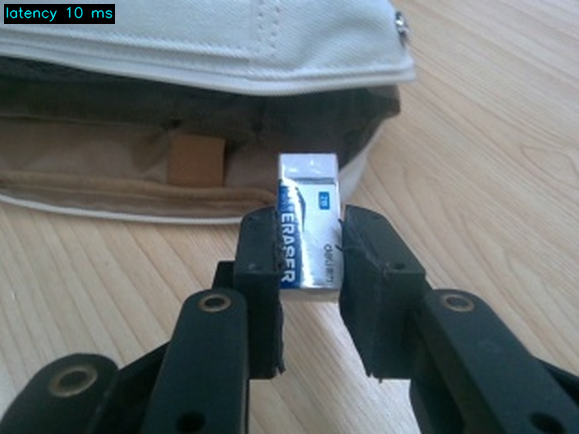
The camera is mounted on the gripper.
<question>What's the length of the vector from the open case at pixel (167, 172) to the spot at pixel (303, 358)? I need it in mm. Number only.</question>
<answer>98</answer>
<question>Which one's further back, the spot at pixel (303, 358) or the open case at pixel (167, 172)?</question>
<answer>open case at pixel (167, 172)</answer>
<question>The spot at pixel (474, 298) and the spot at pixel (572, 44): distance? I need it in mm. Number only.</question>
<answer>220</answer>
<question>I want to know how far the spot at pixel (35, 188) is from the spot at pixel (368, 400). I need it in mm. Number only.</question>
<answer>169</answer>
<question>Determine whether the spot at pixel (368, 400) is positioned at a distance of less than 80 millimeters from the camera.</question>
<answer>no</answer>
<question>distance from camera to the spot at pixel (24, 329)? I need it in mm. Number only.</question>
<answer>149</answer>
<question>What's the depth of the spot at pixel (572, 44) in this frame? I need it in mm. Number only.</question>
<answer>219</answer>
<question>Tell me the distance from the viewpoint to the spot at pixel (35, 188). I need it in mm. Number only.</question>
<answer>178</answer>
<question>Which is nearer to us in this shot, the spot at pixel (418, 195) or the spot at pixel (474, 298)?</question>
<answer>spot at pixel (474, 298)</answer>
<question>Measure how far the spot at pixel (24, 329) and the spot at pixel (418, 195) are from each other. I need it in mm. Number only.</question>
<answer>170</answer>
